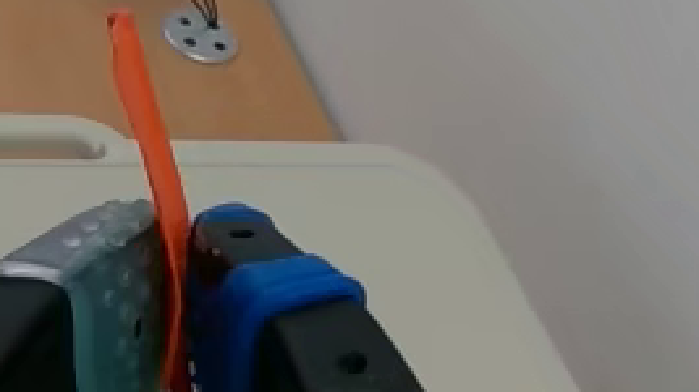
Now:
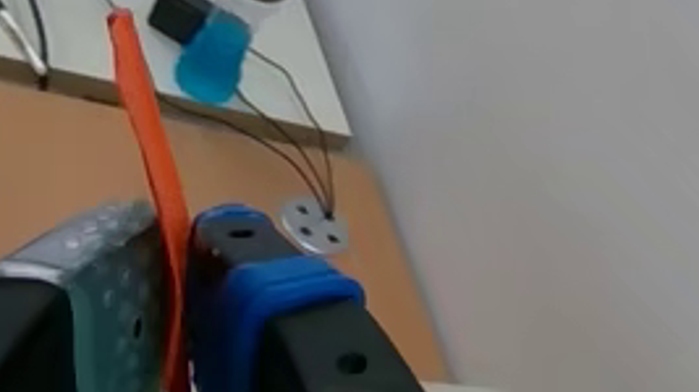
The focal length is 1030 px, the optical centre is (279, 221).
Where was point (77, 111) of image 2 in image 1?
out of view
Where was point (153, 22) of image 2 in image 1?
out of view
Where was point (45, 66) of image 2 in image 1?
out of view
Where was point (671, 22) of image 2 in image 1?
out of view
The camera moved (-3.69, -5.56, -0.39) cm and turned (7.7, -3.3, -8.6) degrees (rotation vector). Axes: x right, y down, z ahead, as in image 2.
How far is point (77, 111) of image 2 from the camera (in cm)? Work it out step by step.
Match in image 1: out of view, so can't triangulate
Depth by eye ≈ 96.4 cm
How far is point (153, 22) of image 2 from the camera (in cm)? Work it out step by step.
Match in image 1: out of view, so can't triangulate
Depth by eye ≈ 108.9 cm
